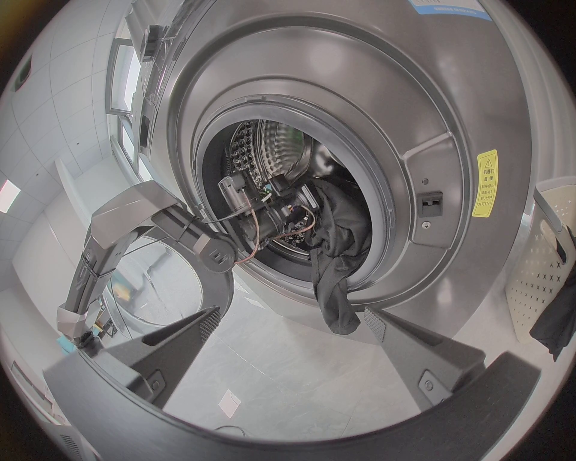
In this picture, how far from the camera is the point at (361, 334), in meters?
0.34 meters
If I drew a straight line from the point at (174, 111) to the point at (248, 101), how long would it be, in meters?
0.15 meters
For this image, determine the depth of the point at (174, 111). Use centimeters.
16 centimeters
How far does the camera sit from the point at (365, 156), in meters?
0.10 meters
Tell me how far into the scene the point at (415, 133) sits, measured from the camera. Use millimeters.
77 millimeters
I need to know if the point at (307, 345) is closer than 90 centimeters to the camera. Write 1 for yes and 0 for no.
1
